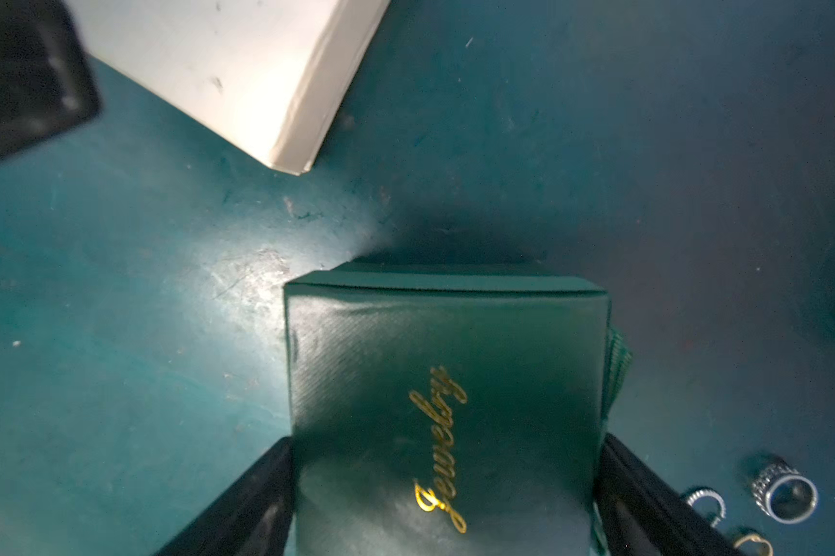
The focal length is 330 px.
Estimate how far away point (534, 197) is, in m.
0.134
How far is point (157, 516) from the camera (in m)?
0.153
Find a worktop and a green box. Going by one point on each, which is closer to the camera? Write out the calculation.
Worktop: at (125, 326), depth ≈ 14.2 cm
Green box: at (425, 326), depth ≈ 8.5 cm
Comparison: 8.5 < 14.2
Closer: green box
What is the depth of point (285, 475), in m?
0.089
